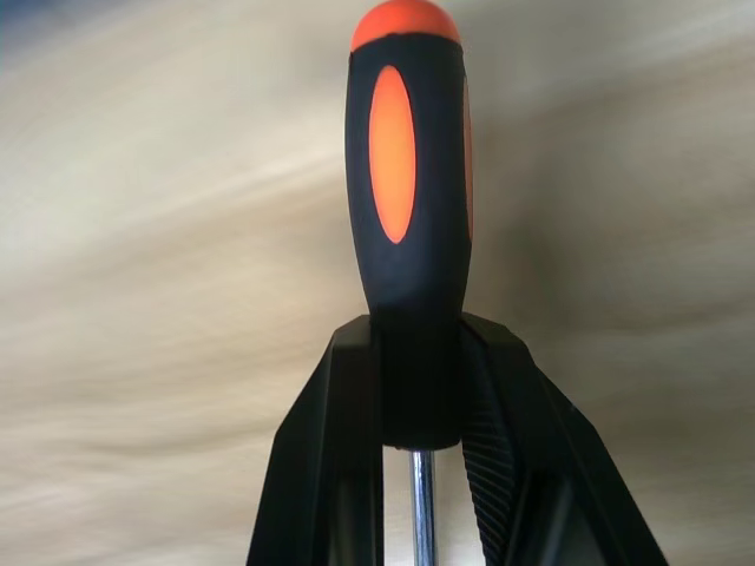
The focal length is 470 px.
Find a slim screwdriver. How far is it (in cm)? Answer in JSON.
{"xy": [407, 201], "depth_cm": 8.2}
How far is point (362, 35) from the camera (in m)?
0.09
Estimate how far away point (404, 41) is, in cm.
8.2
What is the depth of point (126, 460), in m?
0.16
